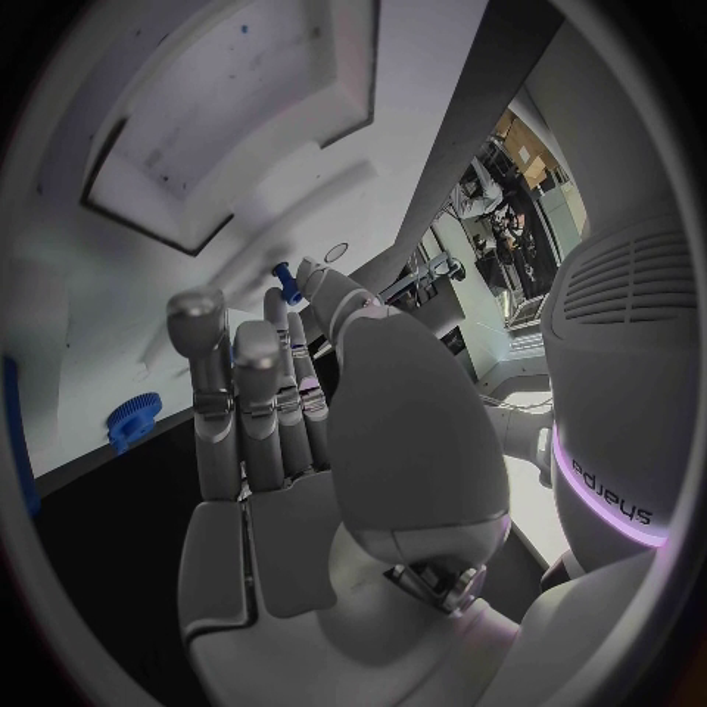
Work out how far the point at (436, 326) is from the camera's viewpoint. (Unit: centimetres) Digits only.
138.9
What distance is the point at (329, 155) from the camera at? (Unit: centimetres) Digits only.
7.0
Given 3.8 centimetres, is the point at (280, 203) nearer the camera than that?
No.
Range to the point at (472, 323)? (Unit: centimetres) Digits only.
277.9
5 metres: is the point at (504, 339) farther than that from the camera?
No.
